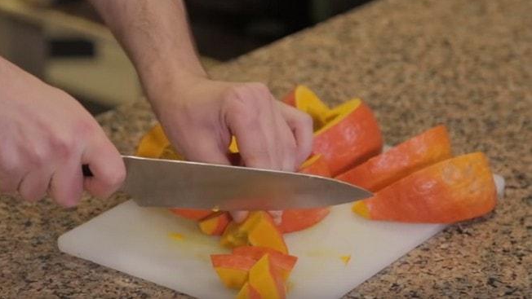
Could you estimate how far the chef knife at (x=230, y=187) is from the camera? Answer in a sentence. From the viewpoint of this photo, the chef knife at (x=230, y=187) is 159.5 centimetres away.
